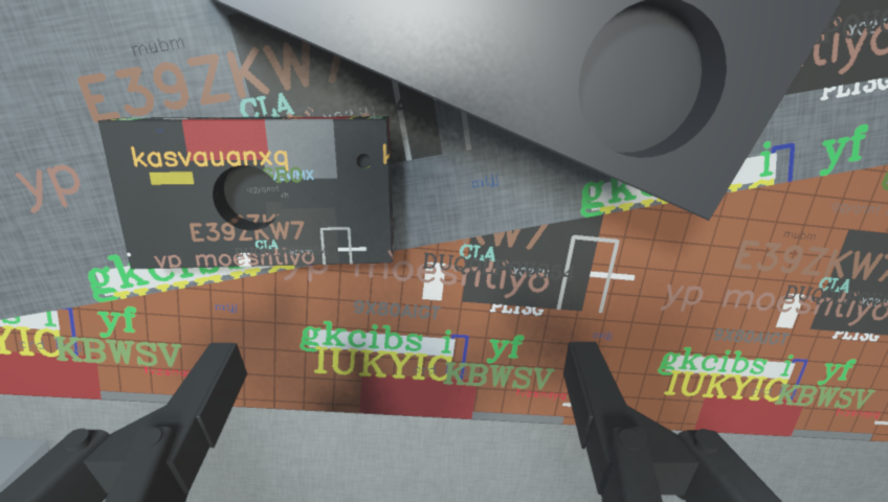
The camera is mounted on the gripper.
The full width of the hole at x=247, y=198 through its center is 1 in.
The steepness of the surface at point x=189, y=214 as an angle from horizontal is 0°.
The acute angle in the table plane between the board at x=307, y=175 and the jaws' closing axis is 1°.
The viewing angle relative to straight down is 19°.
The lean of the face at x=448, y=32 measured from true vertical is 90°.
